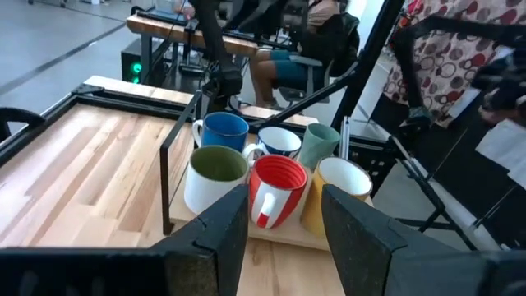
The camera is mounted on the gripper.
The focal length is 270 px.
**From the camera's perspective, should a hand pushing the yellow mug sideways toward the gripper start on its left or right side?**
Right.

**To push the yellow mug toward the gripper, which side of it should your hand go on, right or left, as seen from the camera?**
Right.

